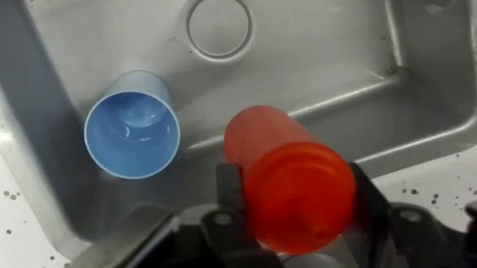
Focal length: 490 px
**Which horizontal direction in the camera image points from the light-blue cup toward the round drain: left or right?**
Right.

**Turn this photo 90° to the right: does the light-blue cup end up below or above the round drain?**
Above.

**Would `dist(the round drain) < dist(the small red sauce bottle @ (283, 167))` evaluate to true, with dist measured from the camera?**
No.

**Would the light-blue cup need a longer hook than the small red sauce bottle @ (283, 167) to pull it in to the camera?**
Yes.

